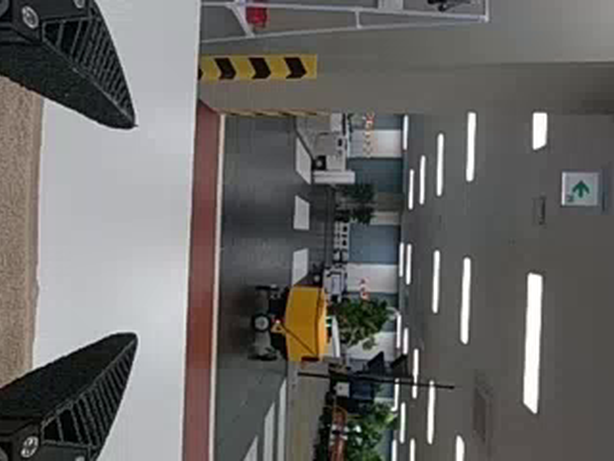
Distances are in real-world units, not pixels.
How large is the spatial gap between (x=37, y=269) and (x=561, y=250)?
3.91 meters

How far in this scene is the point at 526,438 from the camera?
399.6 centimetres

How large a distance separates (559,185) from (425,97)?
5.919 ft

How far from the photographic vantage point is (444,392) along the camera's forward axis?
767.5 centimetres

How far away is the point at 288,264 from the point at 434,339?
13.425 feet

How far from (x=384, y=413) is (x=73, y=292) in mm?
12958

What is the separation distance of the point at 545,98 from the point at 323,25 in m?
1.38

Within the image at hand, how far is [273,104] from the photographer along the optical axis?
2.73m

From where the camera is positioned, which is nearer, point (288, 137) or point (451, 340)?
point (288, 137)

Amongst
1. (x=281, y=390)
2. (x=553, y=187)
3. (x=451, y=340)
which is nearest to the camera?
(x=553, y=187)

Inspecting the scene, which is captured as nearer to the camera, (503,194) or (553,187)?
(553,187)

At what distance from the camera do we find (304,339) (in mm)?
4237

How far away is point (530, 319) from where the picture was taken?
3889 millimetres

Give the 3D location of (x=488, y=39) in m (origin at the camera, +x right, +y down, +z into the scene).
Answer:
(0.879, -0.928, 2.019)

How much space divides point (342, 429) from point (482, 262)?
7.78m

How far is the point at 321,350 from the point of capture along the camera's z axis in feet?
13.88

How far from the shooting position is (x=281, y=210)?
5853mm

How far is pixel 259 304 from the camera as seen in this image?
14.568 feet

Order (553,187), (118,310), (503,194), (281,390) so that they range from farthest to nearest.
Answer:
(281,390)
(503,194)
(553,187)
(118,310)

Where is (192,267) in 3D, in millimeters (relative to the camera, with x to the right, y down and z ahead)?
(-808, 264, 2929)

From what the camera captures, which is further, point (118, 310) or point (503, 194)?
point (503, 194)

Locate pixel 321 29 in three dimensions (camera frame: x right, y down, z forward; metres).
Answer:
(0.069, -0.984, 2.033)

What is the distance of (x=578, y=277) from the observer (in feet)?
10.41
